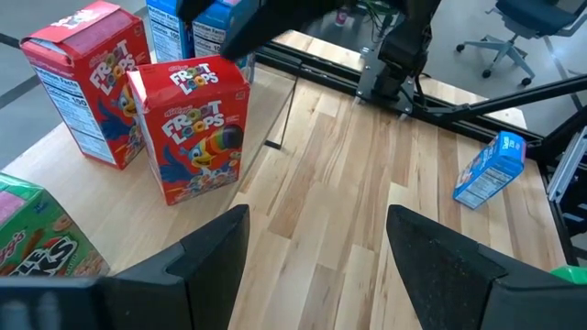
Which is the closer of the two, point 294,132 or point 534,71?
point 294,132

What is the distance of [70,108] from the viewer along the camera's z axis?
229 millimetres

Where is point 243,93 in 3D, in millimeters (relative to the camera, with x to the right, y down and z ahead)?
(-37, -53, 213)

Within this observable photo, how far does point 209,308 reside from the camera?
0.230 ft

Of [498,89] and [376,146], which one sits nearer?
[376,146]

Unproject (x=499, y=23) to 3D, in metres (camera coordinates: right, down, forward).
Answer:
(2.280, -1.610, 3.280)

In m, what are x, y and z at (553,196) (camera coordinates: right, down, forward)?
(0.513, 0.058, 0.583)

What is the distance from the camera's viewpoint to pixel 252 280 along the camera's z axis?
1.273 ft

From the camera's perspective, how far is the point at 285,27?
0.551 feet

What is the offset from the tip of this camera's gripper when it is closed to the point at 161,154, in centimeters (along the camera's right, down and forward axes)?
(-10.7, -2.8, 10.5)

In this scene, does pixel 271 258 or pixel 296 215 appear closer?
pixel 271 258

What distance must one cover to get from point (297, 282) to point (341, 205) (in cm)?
14.7

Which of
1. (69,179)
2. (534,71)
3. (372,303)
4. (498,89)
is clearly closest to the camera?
(69,179)

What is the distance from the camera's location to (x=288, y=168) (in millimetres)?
511

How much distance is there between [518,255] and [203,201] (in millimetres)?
518

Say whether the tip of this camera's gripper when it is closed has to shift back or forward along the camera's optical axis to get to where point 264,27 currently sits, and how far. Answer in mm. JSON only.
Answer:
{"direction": "forward", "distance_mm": 53}

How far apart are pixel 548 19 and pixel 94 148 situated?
130.51 inches

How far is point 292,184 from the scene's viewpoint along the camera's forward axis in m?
0.49

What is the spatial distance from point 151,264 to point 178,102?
5.81 inches

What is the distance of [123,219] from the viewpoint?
0.839ft

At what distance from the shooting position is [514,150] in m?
0.45

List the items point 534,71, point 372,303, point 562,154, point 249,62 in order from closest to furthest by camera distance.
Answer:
point 249,62 → point 372,303 → point 562,154 → point 534,71

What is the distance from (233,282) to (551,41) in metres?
4.56

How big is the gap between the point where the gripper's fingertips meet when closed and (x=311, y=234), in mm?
345

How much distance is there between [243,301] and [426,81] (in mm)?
677

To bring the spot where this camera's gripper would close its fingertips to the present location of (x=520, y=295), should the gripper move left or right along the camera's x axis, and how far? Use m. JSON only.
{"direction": "right", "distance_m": 0.029}

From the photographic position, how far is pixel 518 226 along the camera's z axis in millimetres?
528
